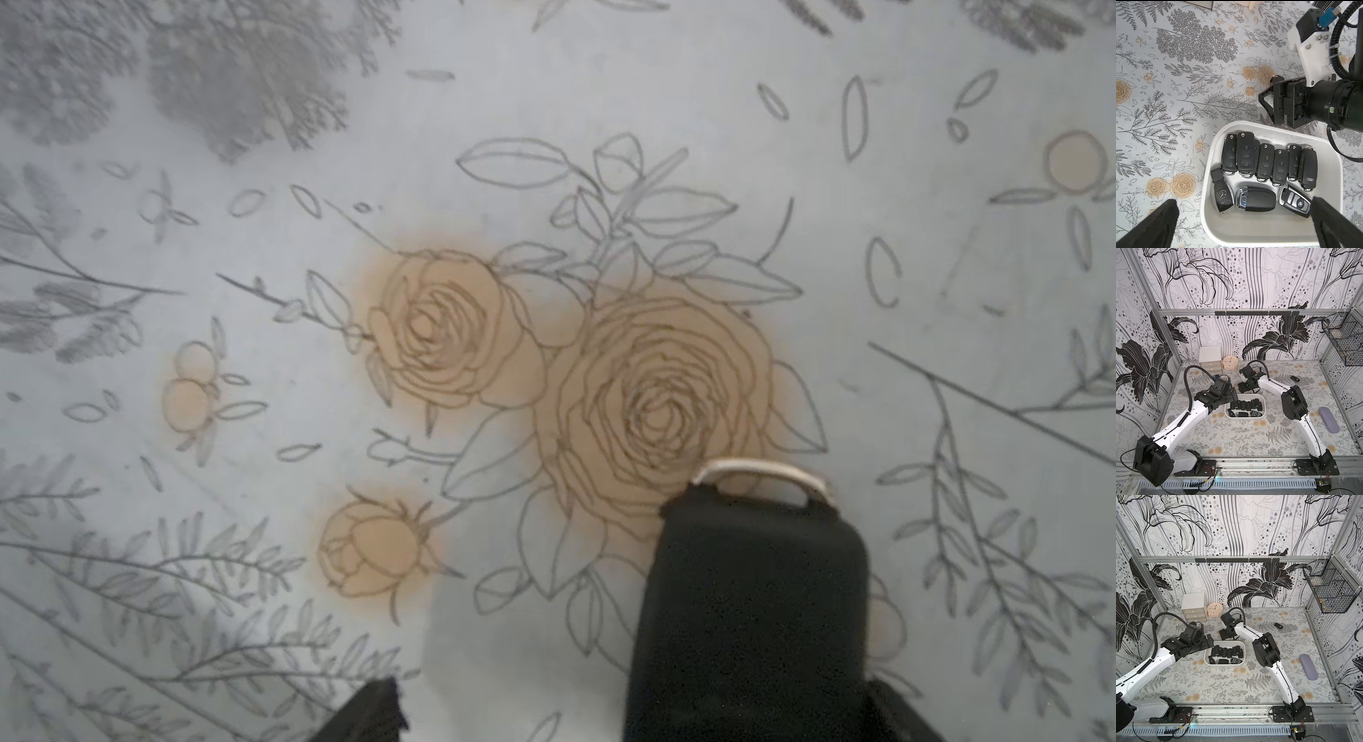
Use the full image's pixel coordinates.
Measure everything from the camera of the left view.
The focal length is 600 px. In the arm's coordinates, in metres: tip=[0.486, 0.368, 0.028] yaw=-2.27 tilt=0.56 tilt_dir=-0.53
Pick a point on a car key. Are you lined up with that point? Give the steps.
Car key: at (747, 670)
Going straight down, the gripper lands at: (625, 716)
Gap right in the picture ≈ 0.017 m
Gap up in the picture ≈ 0.013 m
Picture right, in the arm's axes = (cos(yaw), sin(yaw)) = (cos(-2.27), sin(-2.27)) = (-0.644, -0.765)
Picture up, in the arm's axes = (-sin(yaw), cos(yaw)) = (0.765, -0.644)
Move = gap right · picture right + gap up · picture up = 0.017 · (-0.644, -0.765) + 0.013 · (0.765, -0.644) = (-0.001, -0.021) m
Target = tip + move = (0.486, 0.368) + (-0.001, -0.021) = (0.485, 0.347) m
Length of the move = √((-0.001)² + (-0.021)²) = 0.021 m
Lined up (within 0.02 m)? 0.021 ≥ 0.02, so no
